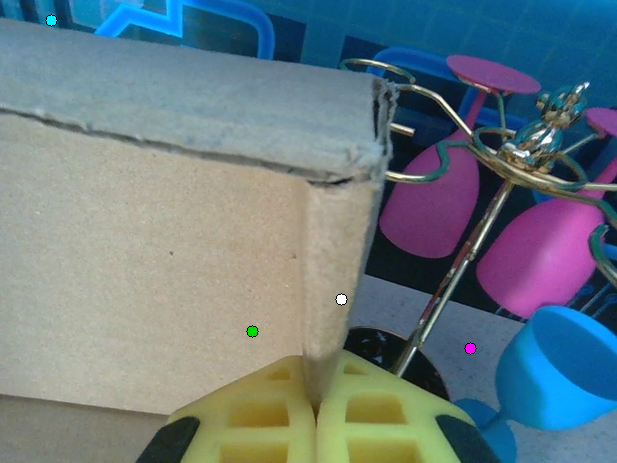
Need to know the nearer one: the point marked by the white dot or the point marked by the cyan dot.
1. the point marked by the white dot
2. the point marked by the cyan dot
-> 1.
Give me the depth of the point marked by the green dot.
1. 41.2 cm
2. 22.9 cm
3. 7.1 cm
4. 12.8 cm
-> 4.
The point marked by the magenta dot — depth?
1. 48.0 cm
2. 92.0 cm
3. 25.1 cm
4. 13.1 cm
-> 1.
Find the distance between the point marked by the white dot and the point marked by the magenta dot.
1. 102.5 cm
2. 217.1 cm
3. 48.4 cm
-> 3.
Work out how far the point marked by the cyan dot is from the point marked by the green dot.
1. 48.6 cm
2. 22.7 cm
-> 1.
